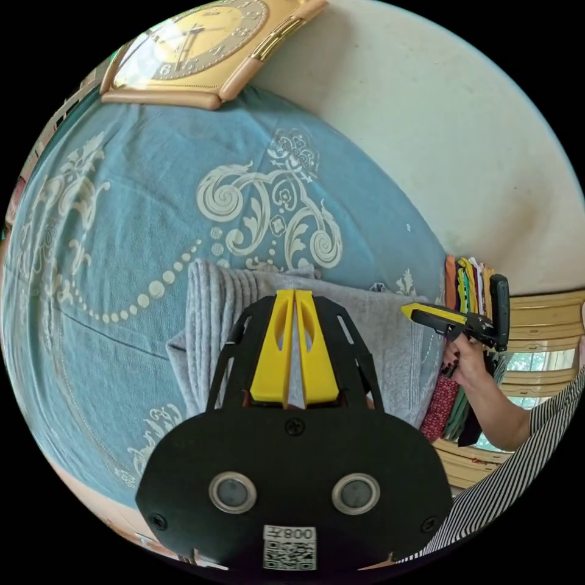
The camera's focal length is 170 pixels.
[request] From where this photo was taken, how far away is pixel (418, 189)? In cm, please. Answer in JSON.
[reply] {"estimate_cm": 48.7}
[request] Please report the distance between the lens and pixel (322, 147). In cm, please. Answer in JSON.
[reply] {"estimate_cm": 33.1}
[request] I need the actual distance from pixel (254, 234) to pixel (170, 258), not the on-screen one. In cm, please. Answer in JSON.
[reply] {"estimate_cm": 13.5}
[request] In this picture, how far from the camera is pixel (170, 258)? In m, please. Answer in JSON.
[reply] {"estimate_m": 0.202}
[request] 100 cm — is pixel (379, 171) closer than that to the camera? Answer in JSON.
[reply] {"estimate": true}
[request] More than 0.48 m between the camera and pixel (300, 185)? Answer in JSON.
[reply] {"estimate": false}
